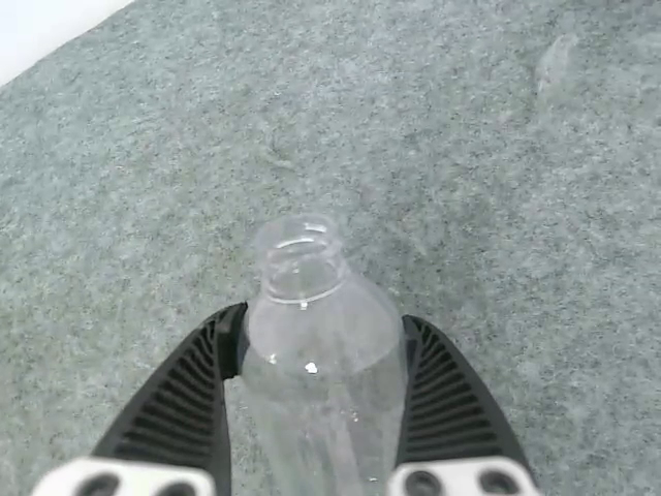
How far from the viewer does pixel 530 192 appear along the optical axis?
26.7 cm

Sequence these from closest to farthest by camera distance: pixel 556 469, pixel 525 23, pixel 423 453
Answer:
1. pixel 423 453
2. pixel 556 469
3. pixel 525 23

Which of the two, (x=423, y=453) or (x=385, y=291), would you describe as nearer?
(x=423, y=453)

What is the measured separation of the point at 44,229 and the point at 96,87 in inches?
5.07

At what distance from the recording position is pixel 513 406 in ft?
0.716

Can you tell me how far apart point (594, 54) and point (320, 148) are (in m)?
0.190

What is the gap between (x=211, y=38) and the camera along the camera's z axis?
37.2 centimetres

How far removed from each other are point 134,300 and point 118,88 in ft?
0.612

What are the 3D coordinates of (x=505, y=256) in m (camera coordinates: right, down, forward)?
(0.089, 0.004, 0.251)

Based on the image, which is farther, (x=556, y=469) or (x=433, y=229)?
(x=433, y=229)

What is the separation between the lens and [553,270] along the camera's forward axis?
24.4 centimetres

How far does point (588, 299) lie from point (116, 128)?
331 mm

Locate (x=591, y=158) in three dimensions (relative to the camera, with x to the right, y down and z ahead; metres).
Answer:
(0.146, -0.053, 0.272)

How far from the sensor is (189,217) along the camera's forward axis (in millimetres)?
297

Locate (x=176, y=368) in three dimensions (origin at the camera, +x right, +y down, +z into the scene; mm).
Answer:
(-37, 27, 105)

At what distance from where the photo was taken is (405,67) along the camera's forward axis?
32.4cm

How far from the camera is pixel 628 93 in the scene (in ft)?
0.947

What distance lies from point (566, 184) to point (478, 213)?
5.3 cm

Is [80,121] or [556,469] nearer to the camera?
[556,469]

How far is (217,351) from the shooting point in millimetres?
116

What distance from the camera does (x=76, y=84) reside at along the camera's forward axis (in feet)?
1.237

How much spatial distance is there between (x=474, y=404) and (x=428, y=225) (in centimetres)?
17.8

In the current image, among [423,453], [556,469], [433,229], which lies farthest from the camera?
[433,229]
